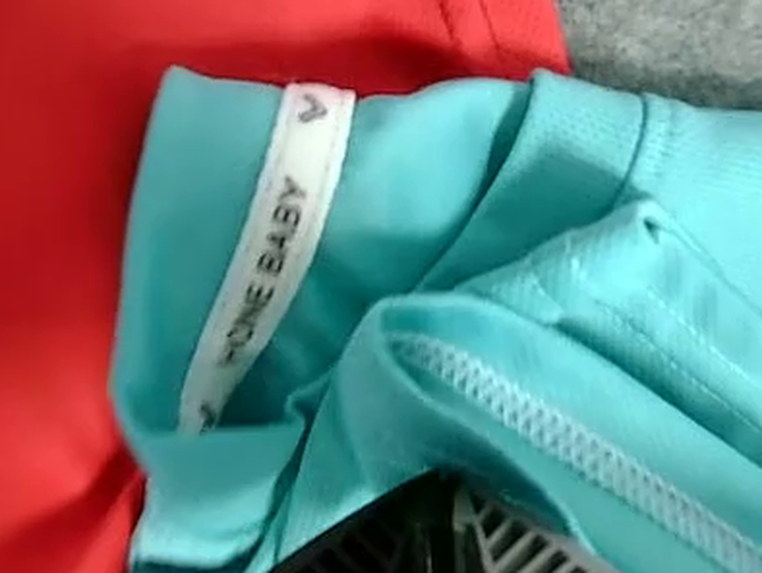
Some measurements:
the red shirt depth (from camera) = 13.4 cm
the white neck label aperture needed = 1.1 cm
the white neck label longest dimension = 5.6 cm
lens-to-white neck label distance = 13.5 cm
